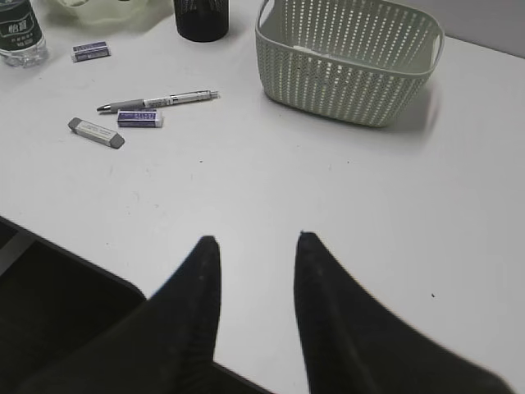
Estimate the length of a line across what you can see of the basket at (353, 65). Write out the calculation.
Actual size ≈ 18.8 cm
Opposite edges: (256, 41), (431, 73)
Apparent size = √((431 − 256)² + (73 − 41)²) = 178 px
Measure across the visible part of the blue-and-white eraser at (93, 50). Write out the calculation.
Actual size ≈ 4.7 cm
Opposite edges: (72, 55), (108, 48)
Apparent size = √((108 − 72)² + (55 − 48)²) = 37 px
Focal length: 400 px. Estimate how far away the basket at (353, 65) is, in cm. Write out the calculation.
Distance = focal length × actual size / apparent size = 400 × 18.8 / 178 = 42.2 cm
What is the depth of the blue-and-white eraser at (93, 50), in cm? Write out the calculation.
Distance = focal length × actual size / apparent size = 400 × 4.7 / 37 = 50.8 cm
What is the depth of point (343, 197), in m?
0.42
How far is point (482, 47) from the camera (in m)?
0.61
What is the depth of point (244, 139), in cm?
47.0
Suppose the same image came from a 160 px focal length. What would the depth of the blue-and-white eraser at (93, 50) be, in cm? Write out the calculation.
Distance = focal length × actual size / apparent size = 160 × 4.7 / 37 = 20.3 cm
